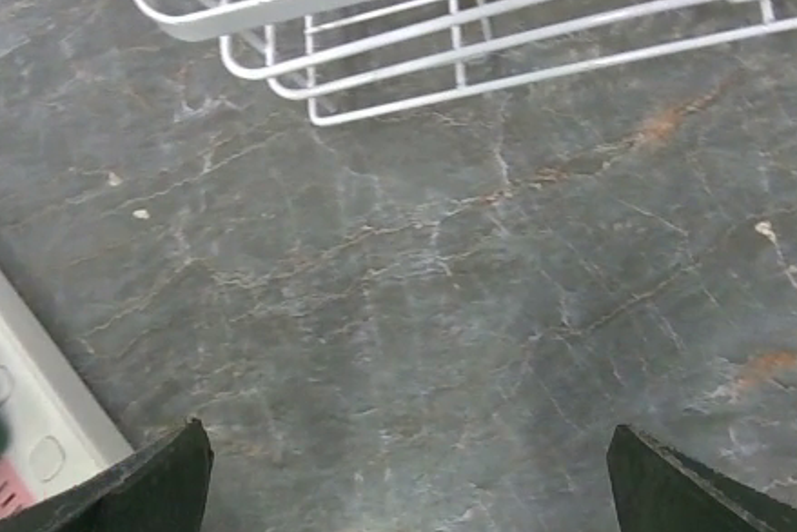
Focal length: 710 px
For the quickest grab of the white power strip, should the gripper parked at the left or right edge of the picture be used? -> left
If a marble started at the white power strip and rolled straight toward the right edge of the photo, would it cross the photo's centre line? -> yes
